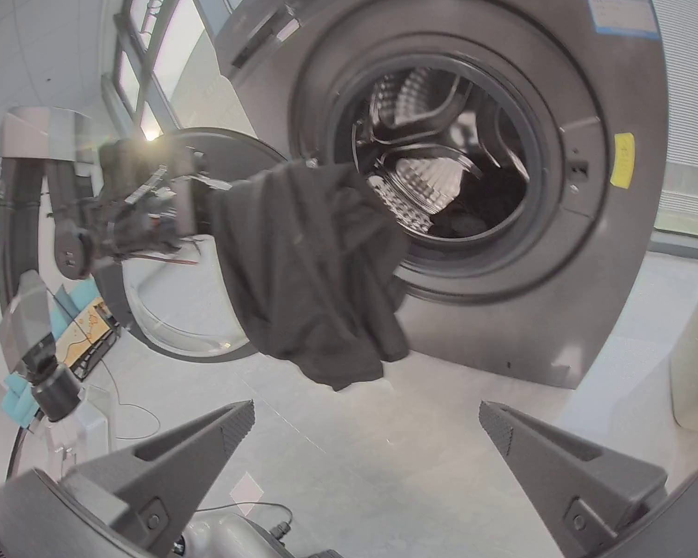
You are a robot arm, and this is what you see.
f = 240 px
Measured from the camera, pixel (x=538, y=315) is 30.7 cm away.
Going straight from pixel (x=506, y=307) to the garment @ (x=313, y=269) covers 31.3 cm.
In this image, pixel (x=354, y=476) is behind the garment @ (x=313, y=269) by roughly 22.9 cm.
The actual distance between pixel (x=262, y=403) and pixel (x=241, y=290) is close to 62.5 cm.
The photo places pixel (x=442, y=201) at a depth of 58.5 cm.
Along the camera's viewing axis, pixel (x=482, y=86) is 18.0 cm out.
